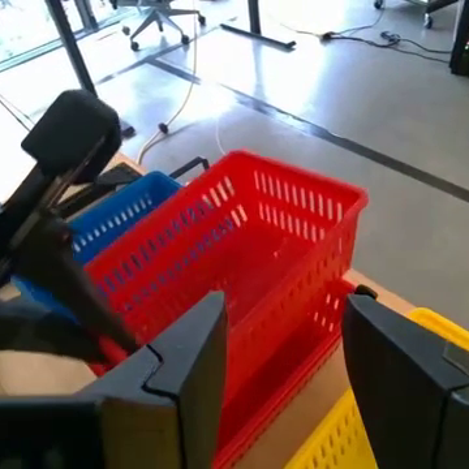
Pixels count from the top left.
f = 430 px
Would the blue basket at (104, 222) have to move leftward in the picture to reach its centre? No
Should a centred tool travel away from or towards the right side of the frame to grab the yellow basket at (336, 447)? Towards
